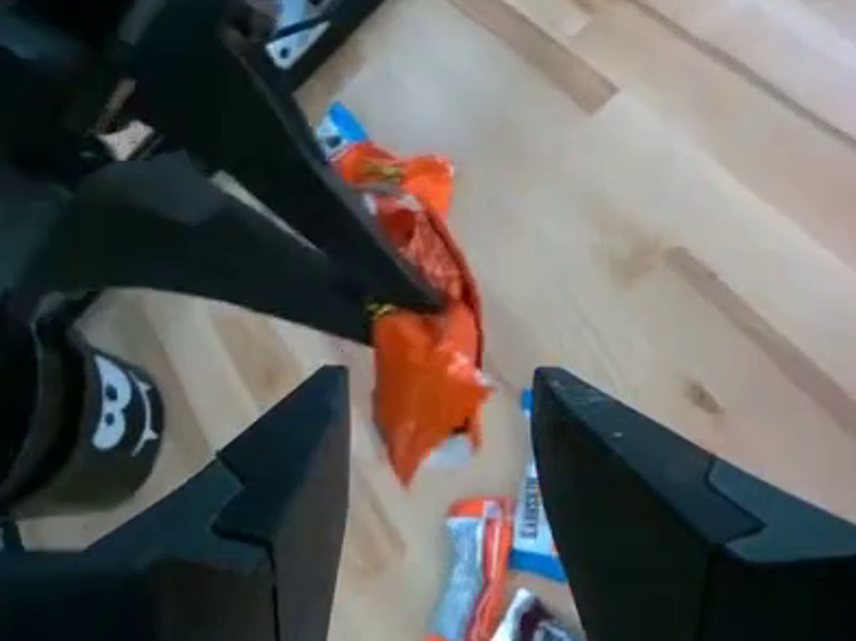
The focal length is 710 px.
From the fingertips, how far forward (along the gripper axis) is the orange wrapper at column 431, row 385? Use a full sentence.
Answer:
Depth-wise, along the approach, the orange wrapper at column 431, row 385 lies in front of the fingers by 1.7 cm.
